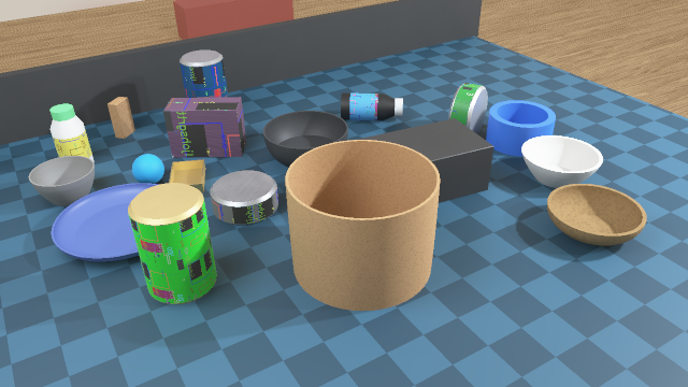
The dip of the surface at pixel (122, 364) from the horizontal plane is 0 degrees.
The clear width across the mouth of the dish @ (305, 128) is 5 inches.
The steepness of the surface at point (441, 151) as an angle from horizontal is 0 degrees.
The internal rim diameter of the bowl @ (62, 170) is 3 inches.
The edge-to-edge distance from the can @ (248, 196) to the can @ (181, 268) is 3 inches.
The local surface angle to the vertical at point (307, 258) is 1 degree.
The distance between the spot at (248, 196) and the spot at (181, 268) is 6 inches.
